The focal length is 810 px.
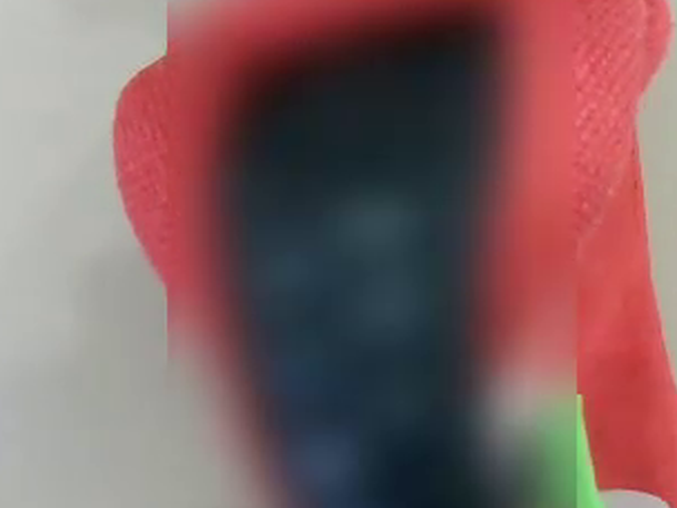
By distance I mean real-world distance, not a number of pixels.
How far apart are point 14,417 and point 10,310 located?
0.03 meters

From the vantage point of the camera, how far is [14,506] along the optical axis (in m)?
0.19

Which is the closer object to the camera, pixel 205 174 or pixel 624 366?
pixel 205 174

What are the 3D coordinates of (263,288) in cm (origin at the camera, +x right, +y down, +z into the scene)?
(-0.7, 0.3, 7.6)

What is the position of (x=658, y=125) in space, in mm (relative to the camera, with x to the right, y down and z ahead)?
(68, -28, 163)

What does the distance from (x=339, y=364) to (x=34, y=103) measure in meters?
0.12

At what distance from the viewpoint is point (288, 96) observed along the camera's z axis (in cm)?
7.8

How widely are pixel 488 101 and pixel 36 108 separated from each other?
0.398 feet

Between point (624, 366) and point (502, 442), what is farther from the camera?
point (624, 366)

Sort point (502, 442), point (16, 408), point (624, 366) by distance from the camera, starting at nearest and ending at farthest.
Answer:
point (502, 442)
point (624, 366)
point (16, 408)

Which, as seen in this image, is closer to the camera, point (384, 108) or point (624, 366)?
point (384, 108)

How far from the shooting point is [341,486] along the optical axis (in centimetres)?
7.3

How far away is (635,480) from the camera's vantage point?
161 millimetres

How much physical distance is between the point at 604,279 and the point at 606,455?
3.9 cm

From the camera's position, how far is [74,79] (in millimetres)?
162

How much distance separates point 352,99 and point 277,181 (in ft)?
0.04

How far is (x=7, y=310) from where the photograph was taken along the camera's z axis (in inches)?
7.00

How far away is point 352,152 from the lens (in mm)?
75

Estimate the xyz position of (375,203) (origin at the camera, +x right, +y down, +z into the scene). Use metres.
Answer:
(0.003, -0.005, 0.074)

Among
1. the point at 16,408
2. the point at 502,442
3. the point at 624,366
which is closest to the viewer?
the point at 502,442

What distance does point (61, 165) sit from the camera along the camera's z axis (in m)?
0.17

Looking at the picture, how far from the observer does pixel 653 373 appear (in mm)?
162
